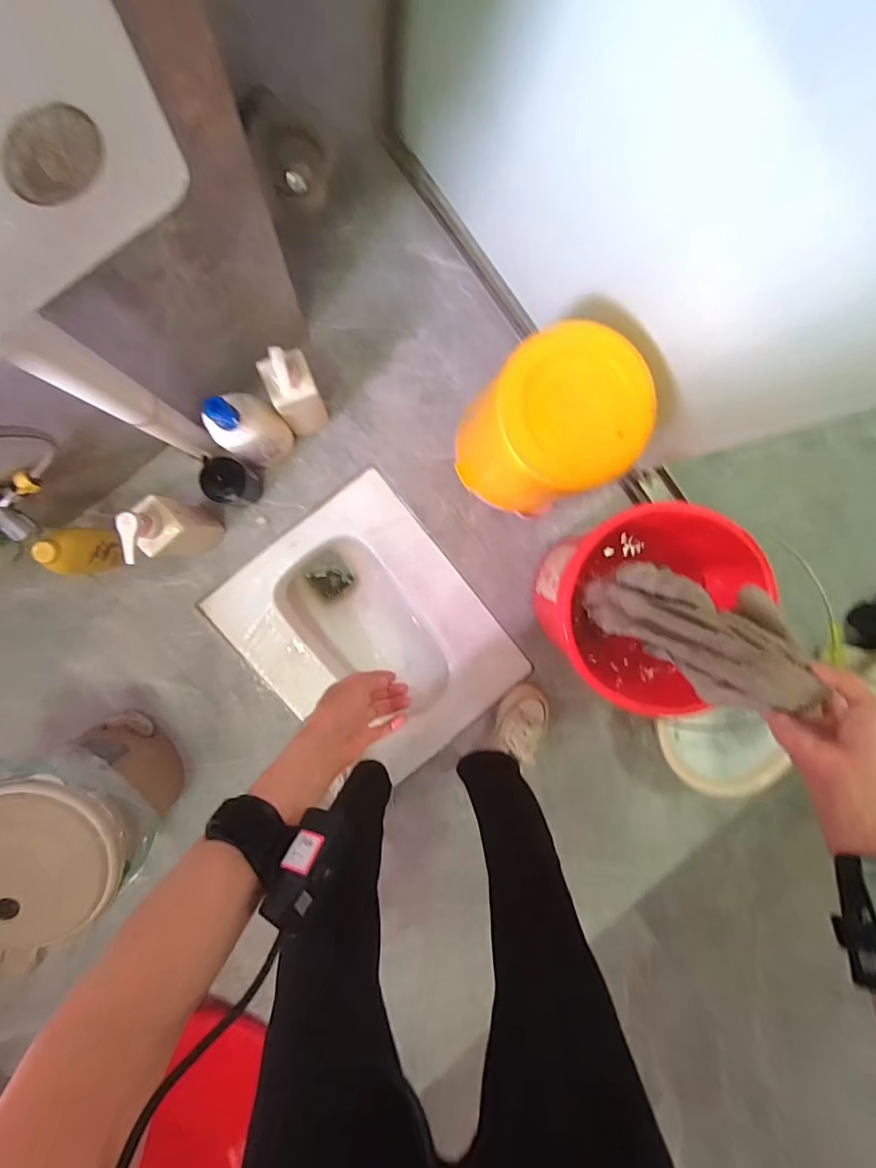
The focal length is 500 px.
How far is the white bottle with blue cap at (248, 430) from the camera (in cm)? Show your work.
Opposite edges: (206, 399), (289, 455)
Real size: about 15.6 cm
Size in pixels = sqrt((289 - 206)^2 + (455 - 399)^2) = 100 px
Distance = focal length * real size / size in pixels = 500 * 15.6 / 100 = 78.0 cm
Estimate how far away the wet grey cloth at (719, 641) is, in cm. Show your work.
Opposite edges: (614, 571), (819, 713)
Real size: about 28.4 cm
Size in pixels = sqrt((819 - 614)^2 + (713 - 571)^2) = 249 px
Distance = focal length * real size / size in pixels = 500 * 28.4 / 249 = 57.0 cm
